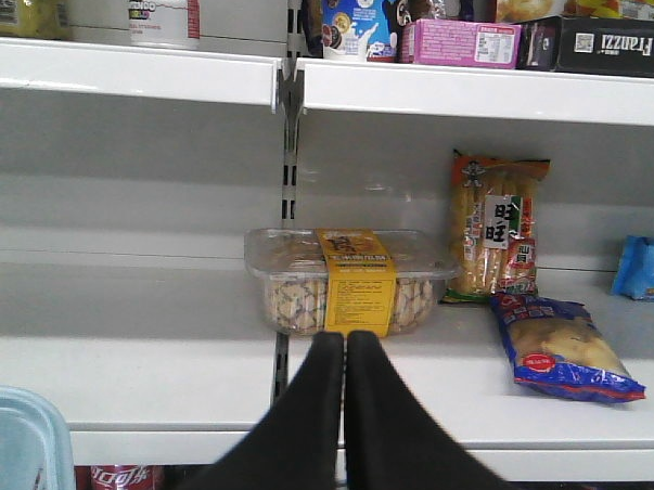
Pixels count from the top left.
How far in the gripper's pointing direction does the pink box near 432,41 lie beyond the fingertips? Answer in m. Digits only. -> 0.36
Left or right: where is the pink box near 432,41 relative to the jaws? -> right
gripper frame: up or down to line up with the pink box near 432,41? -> up
